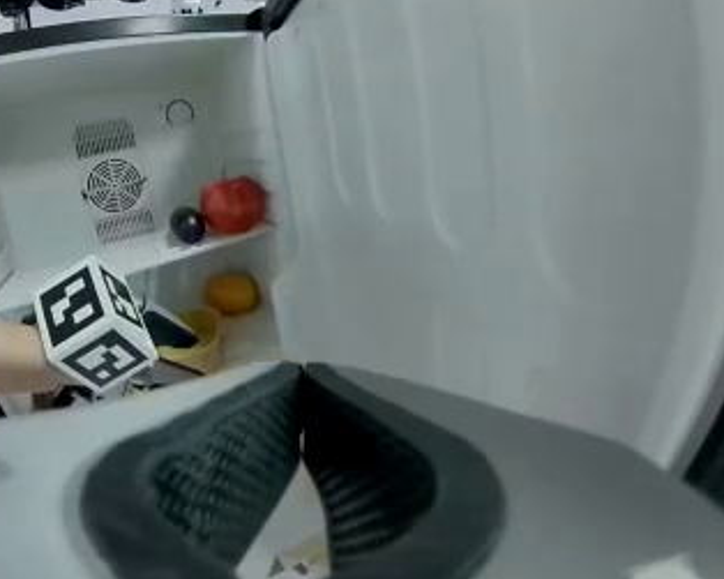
nearer the camera, the point at <471, 77> or the point at <148, 342>	the point at <471, 77>
measured depth of the point at <607, 307>	9.8 cm
Euclidean distance the point at <264, 314> to the point at <471, 77>	51.9 cm
the point at <254, 296> depth estimate	56.4 cm
